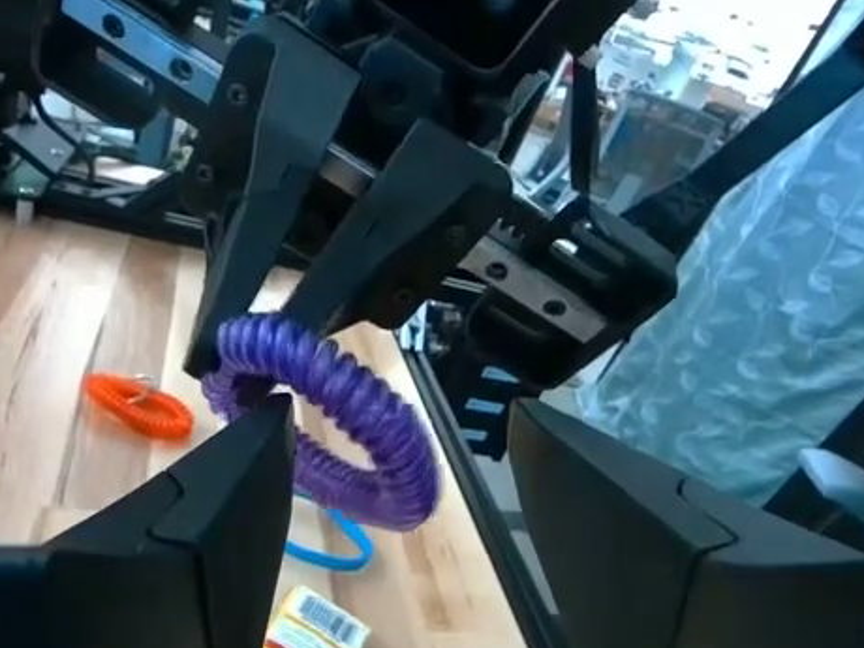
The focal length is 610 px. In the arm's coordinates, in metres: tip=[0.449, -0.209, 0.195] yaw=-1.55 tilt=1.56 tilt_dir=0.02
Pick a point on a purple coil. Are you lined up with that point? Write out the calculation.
Purple coil: at (273, 350)
Spot straight below the gripper: (376, 485)
Error right in the picture ≈ -0.027 m
Error up in the picture ≈ -0.004 m
Picture right, in the arm's axes = (cos(yaw), sin(yaw)) = (cos(-1.55), sin(-1.55)) = (0.021, -1.000)
Picture up, in the arm's axes = (-sin(yaw), cos(yaw)) = (1.000, 0.021)
Move = error right × picture right + error up × picture up = -0.027 × (0.021, -1.000) + (-0.004) × (1.000, 0.021) = (-0.005, 0.027) m
New position = tip + move = (0.449, -0.209) + (-0.005, 0.027) = (0.444, -0.182) m
Distance to move = √((-0.005)² + 0.027²) = 0.027 m
Lined up (within 0.02 m)? 0.027 ≥ 0.02, so no
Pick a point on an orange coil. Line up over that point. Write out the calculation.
Orange coil: at (147, 408)
Spot straight below the gripper: (376, 485)
Error right in the picture ≈ -0.076 m
Error up in the picture ≈ 0.201 m
Picture right, in the arm's axes = (cos(yaw), sin(yaw)) = (cos(-1.55), sin(-1.55)) = (0.021, -1.000)
Picture up, in the arm's axes = (-sin(yaw), cos(yaw)) = (1.000, 0.021)
Move = error right × picture right + error up × picture up = -0.076 × (0.021, -1.000) + 0.201 × (1.000, 0.021) = (0.199, 0.080) m
New position = tip + move = (0.449, -0.209) + (0.199, 0.080) = (0.648, -0.129) m
Distance to move = √(0.199² + 0.080²) = 0.214 m
Lined up already (within 0.02 m)? 0.214 ≥ 0.02, so no
